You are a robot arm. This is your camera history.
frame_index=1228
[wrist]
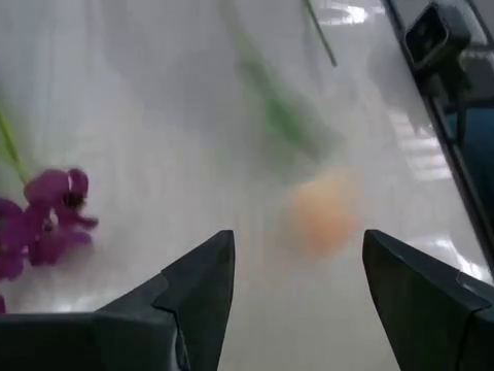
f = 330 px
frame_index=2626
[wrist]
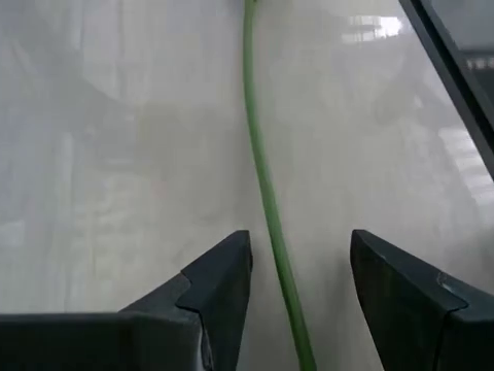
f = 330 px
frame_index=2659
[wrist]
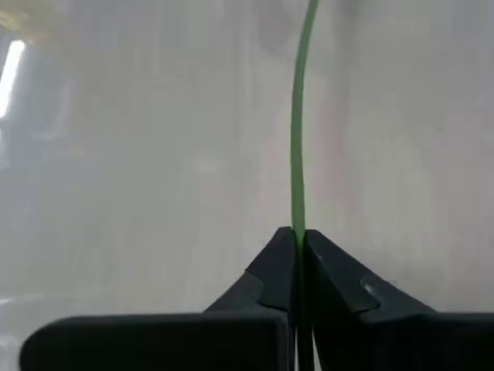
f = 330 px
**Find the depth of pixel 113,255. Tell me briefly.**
Roughly 7.7 in from the viewpoint.

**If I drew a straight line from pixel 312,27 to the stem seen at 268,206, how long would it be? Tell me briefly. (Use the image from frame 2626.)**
That's roughly 3.9 in.

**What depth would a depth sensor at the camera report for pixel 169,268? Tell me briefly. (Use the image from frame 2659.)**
Approximately 7.0 in.

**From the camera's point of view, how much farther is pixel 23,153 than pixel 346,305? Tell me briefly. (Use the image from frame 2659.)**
7.6 in.

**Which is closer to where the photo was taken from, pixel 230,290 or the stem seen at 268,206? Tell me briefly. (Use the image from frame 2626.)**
Pixel 230,290 is closer.

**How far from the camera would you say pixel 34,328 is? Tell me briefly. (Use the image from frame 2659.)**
I'd estimate 7.9 in.

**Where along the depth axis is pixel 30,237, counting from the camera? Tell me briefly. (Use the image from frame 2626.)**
Looks like 4.4 in.

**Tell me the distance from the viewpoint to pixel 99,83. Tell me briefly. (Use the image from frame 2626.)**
Its depth is about 5.5 in.

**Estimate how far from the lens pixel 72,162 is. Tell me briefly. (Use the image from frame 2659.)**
The camera is 9.1 in from pixel 72,162.

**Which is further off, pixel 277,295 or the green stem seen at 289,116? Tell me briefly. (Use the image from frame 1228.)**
The green stem seen at 289,116 is further away.

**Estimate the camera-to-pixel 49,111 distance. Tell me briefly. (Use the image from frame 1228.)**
9.0 in from the camera.

